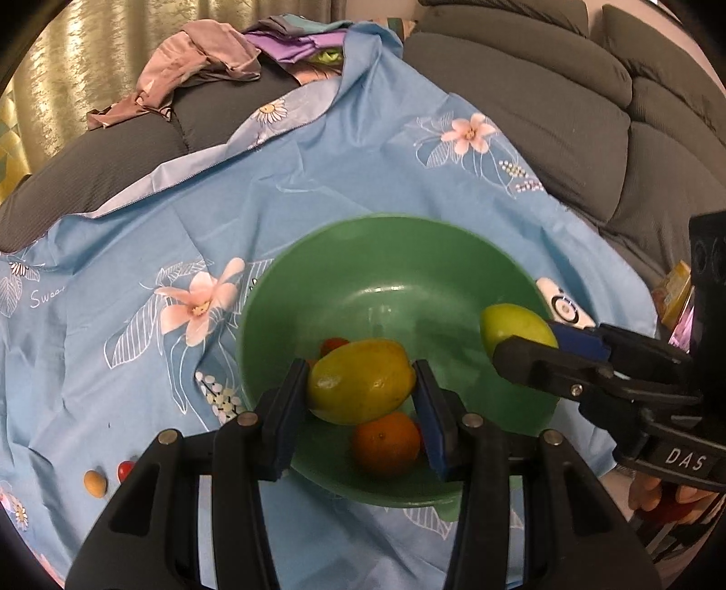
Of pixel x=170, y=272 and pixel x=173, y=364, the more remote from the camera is pixel x=170, y=272.
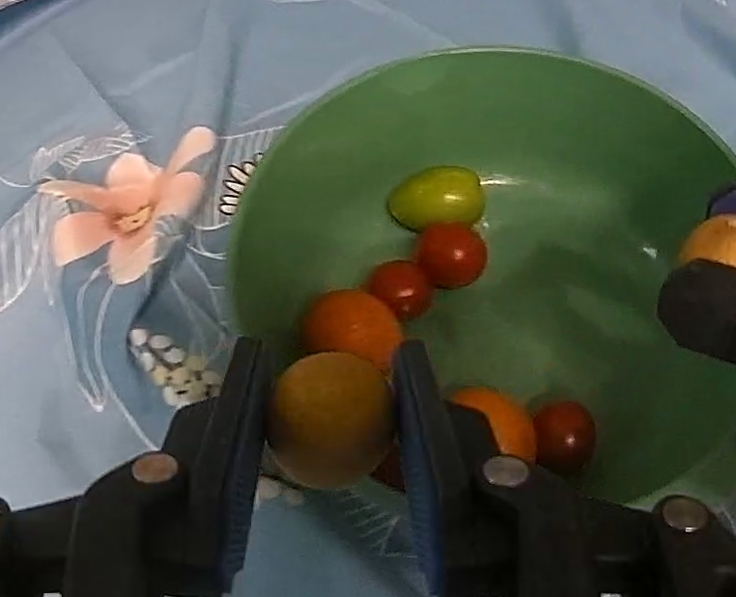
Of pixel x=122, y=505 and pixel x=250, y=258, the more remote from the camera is pixel x=250, y=258.
